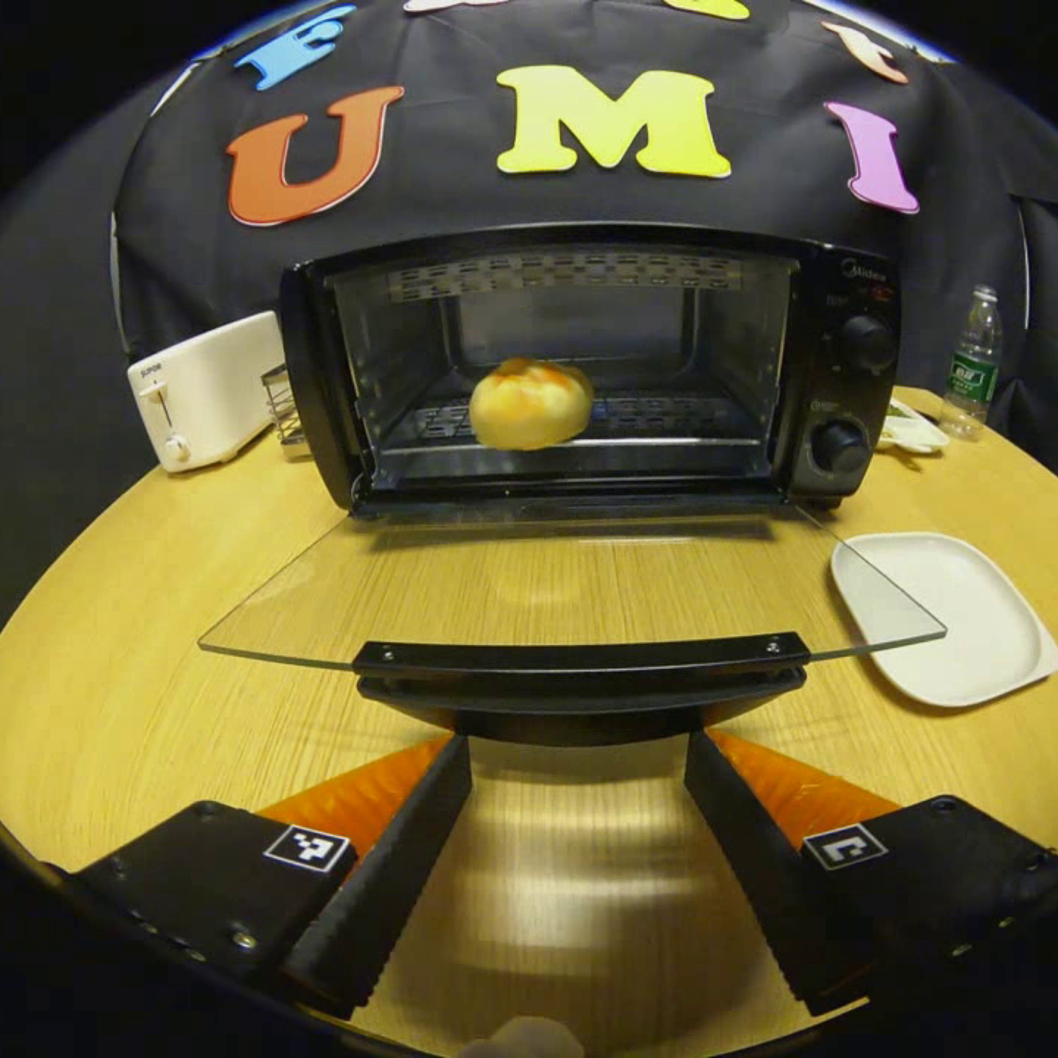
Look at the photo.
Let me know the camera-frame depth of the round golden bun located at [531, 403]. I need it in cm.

Somewhere near 22.1 centimetres.

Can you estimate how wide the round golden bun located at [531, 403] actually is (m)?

I'd say 0.063 metres.

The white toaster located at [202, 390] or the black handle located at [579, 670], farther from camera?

The white toaster, it's more distant.

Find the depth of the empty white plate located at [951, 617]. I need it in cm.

Looks like 19.0 centimetres.

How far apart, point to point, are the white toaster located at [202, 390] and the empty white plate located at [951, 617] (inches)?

roughly 23.8 inches

